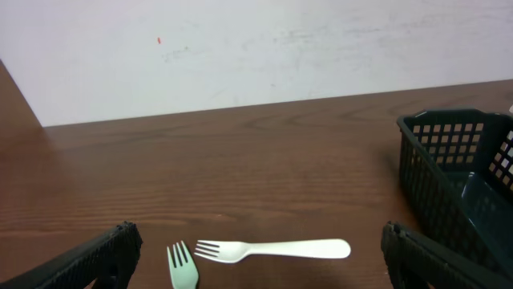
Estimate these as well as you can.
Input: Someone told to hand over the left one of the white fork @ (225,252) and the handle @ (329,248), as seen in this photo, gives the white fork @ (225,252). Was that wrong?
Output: No
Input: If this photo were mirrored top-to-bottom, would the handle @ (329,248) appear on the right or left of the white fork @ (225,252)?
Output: Right
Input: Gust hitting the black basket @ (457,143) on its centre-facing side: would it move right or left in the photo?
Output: Right
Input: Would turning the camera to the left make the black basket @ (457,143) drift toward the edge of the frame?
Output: Yes
